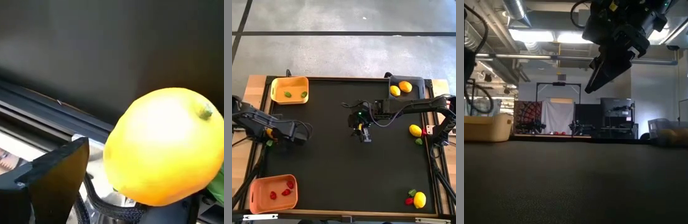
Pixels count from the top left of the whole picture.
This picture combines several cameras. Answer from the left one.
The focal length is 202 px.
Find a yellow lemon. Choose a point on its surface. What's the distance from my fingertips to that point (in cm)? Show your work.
Where the fingertips would meet: pixel (158, 149), depth ≈ 11.0 cm
Yellow lemon: pixel (166, 152), depth ≈ 8.7 cm
Forward = object depth - fingertip depth = 8.7 - 11.0 = -2.3 cm
Right of the fingertips ≈ 0.1 cm
Down from the fingertips ≈ -0.2 cm
Total distance = √(forward² + right² + down²) = √((-2.3)² + 0.1² + (-0.2)²) = 2.3 cm
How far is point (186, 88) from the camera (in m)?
0.116
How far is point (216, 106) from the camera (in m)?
0.117
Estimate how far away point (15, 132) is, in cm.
21.6
